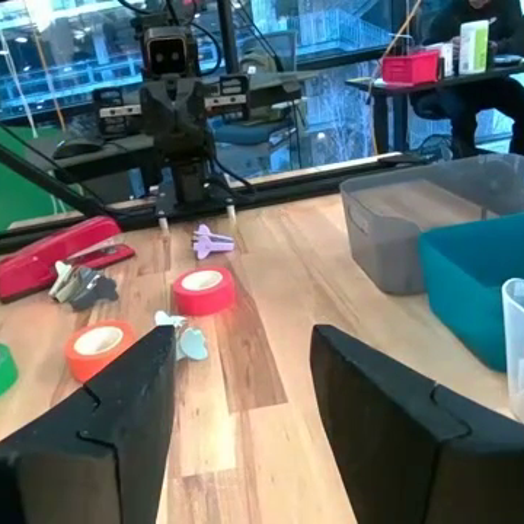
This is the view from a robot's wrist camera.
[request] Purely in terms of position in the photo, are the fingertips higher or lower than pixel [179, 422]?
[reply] higher
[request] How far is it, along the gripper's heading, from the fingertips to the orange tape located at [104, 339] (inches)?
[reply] 10.9 inches
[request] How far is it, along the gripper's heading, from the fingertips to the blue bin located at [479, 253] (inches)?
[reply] 11.5 inches
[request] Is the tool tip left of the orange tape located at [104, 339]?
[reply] nope
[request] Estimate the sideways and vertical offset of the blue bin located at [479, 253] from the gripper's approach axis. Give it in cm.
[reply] 23.1 centimetres right, 8.2 centimetres down
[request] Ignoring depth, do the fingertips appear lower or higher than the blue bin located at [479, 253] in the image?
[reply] lower
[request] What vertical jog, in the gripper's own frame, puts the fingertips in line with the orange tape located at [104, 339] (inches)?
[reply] 6.2 inches down
